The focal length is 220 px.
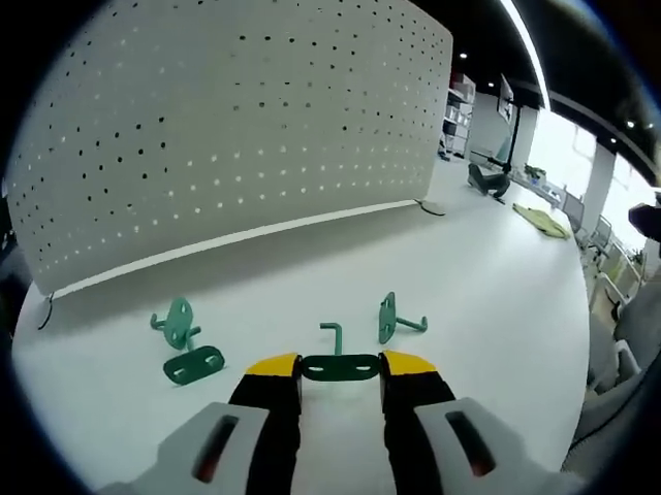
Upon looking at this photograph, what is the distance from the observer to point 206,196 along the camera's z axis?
0.640 feet

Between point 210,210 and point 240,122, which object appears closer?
point 240,122

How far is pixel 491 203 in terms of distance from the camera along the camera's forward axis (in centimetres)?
51.3

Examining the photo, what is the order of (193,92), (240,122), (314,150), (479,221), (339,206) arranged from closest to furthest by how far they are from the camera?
(193,92) < (240,122) < (314,150) < (339,206) < (479,221)

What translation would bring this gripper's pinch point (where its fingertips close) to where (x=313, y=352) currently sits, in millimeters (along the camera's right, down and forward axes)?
(-13, 20, 19)

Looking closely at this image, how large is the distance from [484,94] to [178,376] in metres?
5.783

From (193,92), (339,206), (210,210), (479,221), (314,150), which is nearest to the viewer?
(193,92)

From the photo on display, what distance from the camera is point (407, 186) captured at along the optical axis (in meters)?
0.360

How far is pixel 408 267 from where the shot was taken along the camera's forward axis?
9.15 inches

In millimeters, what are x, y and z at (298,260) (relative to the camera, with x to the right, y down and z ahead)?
(-38, 8, 225)

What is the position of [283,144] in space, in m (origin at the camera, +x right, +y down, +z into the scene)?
(-0.057, -0.116, 0.211)

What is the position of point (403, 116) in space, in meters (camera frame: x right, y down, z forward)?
(0.100, -0.202, 0.267)

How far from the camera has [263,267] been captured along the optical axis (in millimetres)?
210

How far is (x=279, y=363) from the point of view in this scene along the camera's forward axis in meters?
0.090

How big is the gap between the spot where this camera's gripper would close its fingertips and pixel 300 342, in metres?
0.037

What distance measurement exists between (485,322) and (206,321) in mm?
256

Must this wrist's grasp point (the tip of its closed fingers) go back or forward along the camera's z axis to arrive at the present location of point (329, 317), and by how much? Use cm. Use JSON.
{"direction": "forward", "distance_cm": 4.6}

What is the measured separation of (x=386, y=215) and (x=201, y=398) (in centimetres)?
33.2

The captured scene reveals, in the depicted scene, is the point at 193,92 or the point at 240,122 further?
the point at 240,122

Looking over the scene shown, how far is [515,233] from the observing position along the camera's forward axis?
1.203 feet

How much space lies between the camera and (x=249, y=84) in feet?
0.497

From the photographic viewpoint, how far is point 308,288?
0.194 meters

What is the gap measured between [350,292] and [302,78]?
22.5cm

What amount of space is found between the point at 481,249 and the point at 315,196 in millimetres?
264

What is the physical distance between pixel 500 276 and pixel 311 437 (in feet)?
0.938

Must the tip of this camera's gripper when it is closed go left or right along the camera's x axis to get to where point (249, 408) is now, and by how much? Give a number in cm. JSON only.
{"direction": "left", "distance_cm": 2.6}
